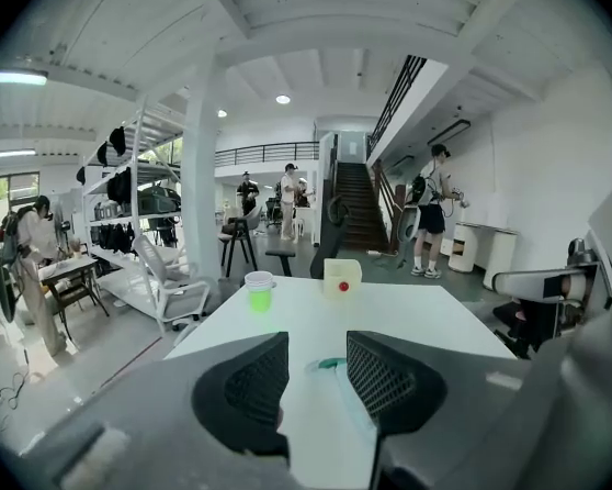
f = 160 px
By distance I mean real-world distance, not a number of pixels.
Between pixel x=372, y=245 and pixel x=261, y=355, the distance is 339.5 cm.
The distance between the camera and pixel x=261, y=355 comes out to 6.7 cm.
Pixel x=296, y=338 is at a depth of 34.6 cm.
From the viewpoint of this photo, pixel x=372, y=245 is 317.8 cm away.
The distance from pixel x=262, y=333 to pixel x=252, y=311 is 9.7 cm.
